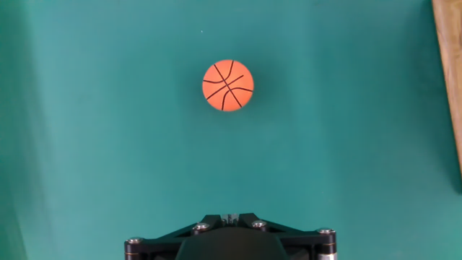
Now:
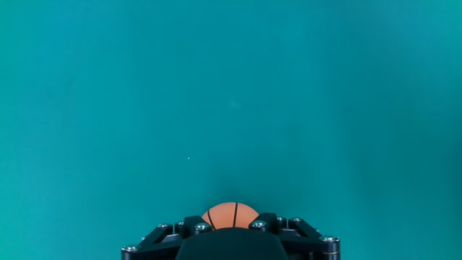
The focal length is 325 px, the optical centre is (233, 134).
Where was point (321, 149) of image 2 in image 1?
[296, 32]
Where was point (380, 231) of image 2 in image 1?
[329, 92]
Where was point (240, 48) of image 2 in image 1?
out of view
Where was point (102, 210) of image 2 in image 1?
[144, 65]
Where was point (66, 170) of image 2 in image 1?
[119, 35]
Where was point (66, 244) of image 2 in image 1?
[119, 86]
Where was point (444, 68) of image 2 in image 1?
out of view
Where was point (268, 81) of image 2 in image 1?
out of view
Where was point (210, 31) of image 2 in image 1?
out of view
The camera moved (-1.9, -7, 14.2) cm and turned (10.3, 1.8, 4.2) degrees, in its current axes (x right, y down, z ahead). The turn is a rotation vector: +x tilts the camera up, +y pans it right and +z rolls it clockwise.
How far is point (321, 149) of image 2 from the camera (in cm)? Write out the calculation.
In image 1: (296, 32)
Lens distortion: small
With the camera's turn undone = (296, 32) rotated by (-10.3, -1.8, -4.2) degrees = (278, 90)
Disparity in y = 90 − 149 = -59 px
Pixels from centre = 90 − 134 = -44 px
Depth = (focal length × move down − pixels from centre × move ahead) ÷ disparity = (325 × (-7) − (-44) × 14.2) ÷ (-59) = (-2275 − (-624.8)) ÷ (-59) = -1650.2 ÷ (-59) = 28.0 cm
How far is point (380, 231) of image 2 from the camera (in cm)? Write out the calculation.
In image 1: (329, 92)
Lens distortion: small
With the camera's turn undone = (329, 92) rotated by (-10.3, -1.8, -4.2) degrees = (316, 144)
Disparity in y = 144 − 231 = -87 px
Pixels from centre = 144 − 134 = 10 px
Depth = (focal length × move down − pixels from centre × move ahead) ÷ disparity = (325 × (-7) − 10 × 14.2) ÷ (-87) = (-2275 − 142) ÷ (-87) = -2417 ÷ (-87) = 27.8 cm
